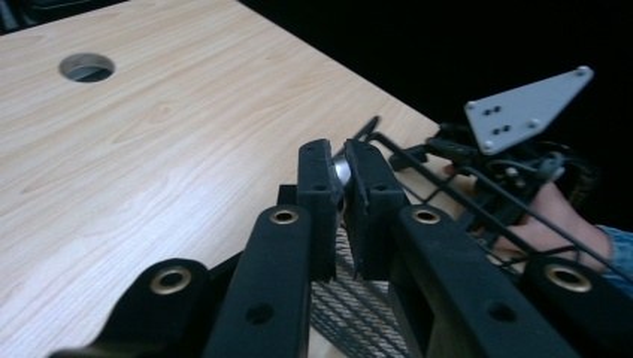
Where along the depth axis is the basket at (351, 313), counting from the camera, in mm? 246
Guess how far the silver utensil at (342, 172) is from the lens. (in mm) 102
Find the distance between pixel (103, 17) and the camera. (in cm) 39.4
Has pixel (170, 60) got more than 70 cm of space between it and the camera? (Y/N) N
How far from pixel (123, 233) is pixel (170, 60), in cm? 22.4
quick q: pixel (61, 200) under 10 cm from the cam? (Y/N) N
